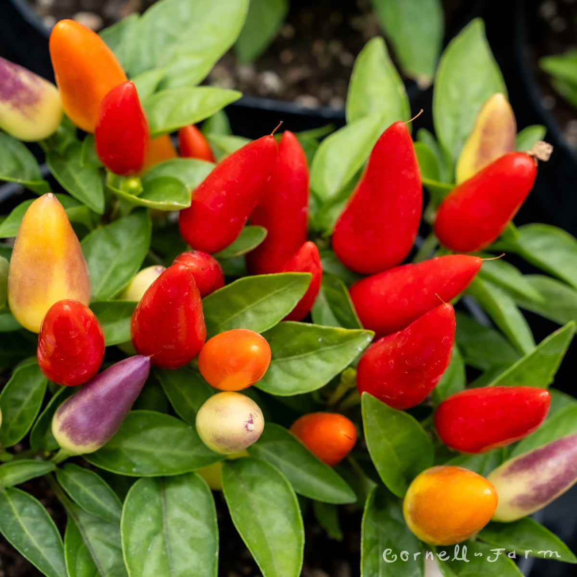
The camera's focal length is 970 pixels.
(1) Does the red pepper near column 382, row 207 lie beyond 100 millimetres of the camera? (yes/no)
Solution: Yes
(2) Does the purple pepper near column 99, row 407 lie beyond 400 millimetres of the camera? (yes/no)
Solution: No
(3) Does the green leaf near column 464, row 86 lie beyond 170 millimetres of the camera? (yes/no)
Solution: Yes
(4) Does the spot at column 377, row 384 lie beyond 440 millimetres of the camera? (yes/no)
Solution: No
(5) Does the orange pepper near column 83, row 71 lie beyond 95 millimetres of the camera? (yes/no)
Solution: Yes
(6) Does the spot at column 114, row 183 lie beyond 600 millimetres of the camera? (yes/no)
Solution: No
